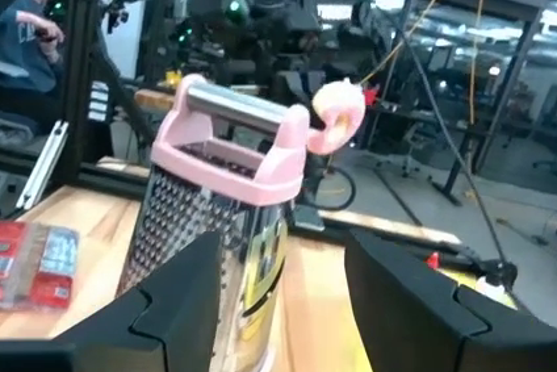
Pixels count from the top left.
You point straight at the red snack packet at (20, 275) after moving 10.0 inches to the left and 7.7 inches down.
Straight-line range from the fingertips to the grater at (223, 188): 7.8 inches.
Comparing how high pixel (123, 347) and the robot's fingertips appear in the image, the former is lower.
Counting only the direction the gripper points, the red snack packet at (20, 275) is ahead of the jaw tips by 11.3 inches.
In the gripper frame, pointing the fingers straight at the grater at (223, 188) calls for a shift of 1.2 inches to the left and 2.2 inches down.
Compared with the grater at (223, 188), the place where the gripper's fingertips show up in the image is lower.
